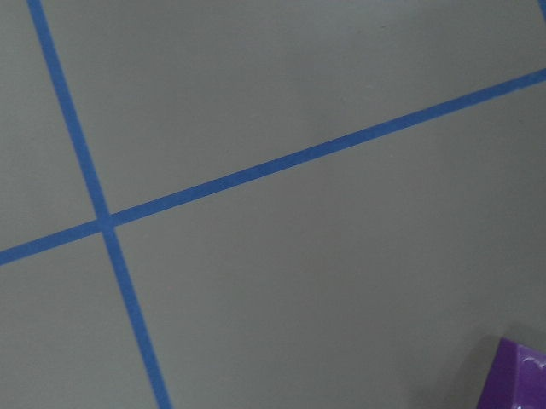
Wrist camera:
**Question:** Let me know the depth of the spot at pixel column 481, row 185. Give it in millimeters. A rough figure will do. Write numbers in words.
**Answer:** Three hundred twenty-four millimetres.

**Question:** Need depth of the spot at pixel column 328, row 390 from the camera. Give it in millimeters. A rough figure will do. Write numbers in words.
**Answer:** Three hundred nine millimetres.

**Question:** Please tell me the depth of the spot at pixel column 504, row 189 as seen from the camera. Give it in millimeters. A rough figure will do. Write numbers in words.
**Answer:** Three hundred twenty-five millimetres.

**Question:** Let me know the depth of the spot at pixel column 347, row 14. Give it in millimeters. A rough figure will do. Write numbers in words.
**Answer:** Three hundred twenty-two millimetres.

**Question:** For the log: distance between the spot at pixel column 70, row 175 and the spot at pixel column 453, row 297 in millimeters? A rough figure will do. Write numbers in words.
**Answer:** Three hundred fourteen millimetres.

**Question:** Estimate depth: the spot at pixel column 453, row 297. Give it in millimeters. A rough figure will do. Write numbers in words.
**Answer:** Three hundred nineteen millimetres.

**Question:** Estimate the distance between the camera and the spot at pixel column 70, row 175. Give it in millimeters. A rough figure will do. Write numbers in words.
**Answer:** Three hundred one millimetres.

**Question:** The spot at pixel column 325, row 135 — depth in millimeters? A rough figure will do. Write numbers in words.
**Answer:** Three hundred seventeen millimetres.

